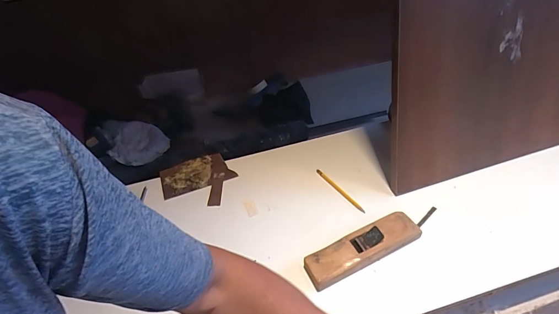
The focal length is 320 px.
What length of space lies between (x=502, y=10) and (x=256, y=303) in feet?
2.316

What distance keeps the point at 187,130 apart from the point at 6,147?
92.5cm

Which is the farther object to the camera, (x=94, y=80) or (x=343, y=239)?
(x=94, y=80)

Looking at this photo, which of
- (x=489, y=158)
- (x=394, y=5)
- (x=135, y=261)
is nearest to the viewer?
(x=135, y=261)

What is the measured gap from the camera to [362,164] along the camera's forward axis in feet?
2.668

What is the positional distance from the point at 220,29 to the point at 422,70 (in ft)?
1.861

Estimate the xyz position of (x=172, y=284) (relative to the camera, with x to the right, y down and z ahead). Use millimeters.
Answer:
(-98, 117, 296)

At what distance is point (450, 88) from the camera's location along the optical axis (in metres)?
0.755

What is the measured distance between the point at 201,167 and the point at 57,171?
2.044 ft

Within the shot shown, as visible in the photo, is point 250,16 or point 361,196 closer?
point 361,196

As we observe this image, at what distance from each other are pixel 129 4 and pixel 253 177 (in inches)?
23.55

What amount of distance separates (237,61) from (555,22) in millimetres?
867

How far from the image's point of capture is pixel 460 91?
0.749 meters

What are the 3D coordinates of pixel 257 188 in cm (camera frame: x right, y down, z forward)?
(-5.3, 7.5, 77.8)

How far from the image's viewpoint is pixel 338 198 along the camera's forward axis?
2.385 ft

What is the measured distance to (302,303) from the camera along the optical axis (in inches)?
15.36

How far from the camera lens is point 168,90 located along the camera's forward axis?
1120 mm

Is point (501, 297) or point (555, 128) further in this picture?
point (555, 128)

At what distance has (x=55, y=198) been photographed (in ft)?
0.660

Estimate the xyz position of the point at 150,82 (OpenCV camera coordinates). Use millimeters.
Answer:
(-435, -252, 1089)

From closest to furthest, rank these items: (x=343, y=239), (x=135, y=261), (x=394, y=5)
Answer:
(x=135, y=261)
(x=343, y=239)
(x=394, y=5)

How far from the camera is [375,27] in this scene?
100.3 cm

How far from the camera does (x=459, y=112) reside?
2.507ft
